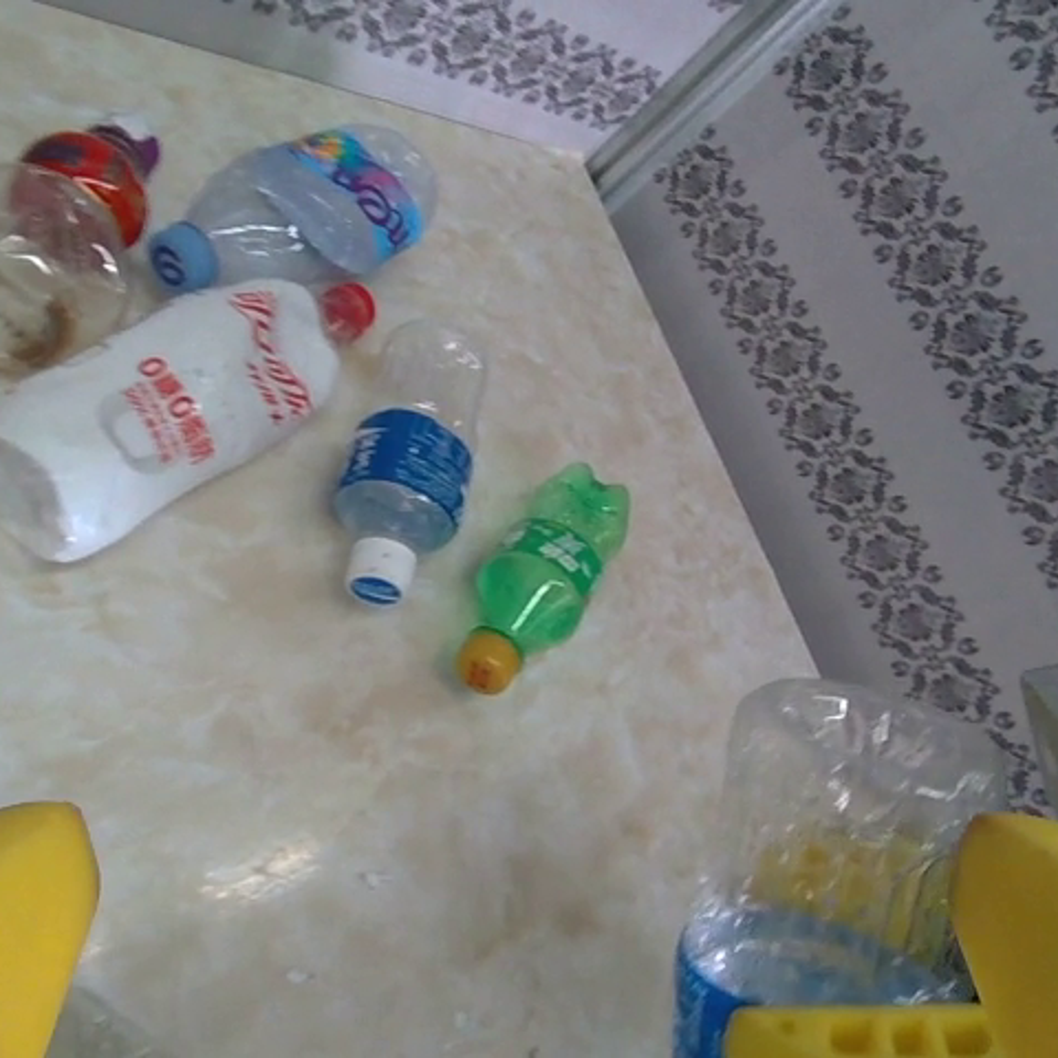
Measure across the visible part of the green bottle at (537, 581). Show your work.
Actual size ≈ 5.6 cm
Endpoints: (492, 556), (585, 607)
Size in the image = √((585 − 492)² + (607 − 556)²) = 106 px
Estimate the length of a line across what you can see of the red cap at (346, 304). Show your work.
Actual size ≈ 2.9 cm
Endpoints: (342, 286), (355, 337)
Size in the image = √((355 − 342)² + (337 − 286)²) = 53 px
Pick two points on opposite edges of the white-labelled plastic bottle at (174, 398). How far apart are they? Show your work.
Actual size ≈ 7.0 cm
Endpoints: (132, 329), (219, 472)
Size in the image = √((219 − 132)² + (472 − 329)²) = 167 px
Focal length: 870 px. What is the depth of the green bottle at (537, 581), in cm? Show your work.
Distance from the camera = focal length × actual size / size in the image = 870 × 5.6 / 106 = 46.0 cm
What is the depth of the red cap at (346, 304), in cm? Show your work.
Distance from the camera = focal length × actual size / size in the image = 870 × 2.9 / 53 = 47.6 cm
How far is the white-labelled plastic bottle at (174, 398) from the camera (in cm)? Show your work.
Distance from the camera = focal length × actual size / size in the image = 870 × 7.0 / 167 = 36.5 cm
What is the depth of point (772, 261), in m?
0.723
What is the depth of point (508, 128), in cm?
71.2
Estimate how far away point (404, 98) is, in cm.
63.4
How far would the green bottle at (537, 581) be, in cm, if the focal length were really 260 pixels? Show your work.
Distance from the camera = focal length × actual size / size in the image = 260 × 5.6 / 106 = 13.7 cm
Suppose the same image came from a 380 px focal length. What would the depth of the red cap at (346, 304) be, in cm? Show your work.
Distance from the camera = focal length × actual size / size in the image = 380 × 2.9 / 53 = 20.8 cm
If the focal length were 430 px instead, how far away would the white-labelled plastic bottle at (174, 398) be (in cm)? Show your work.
Distance from the camera = focal length × actual size / size in the image = 430 × 7.0 / 167 = 18.0 cm
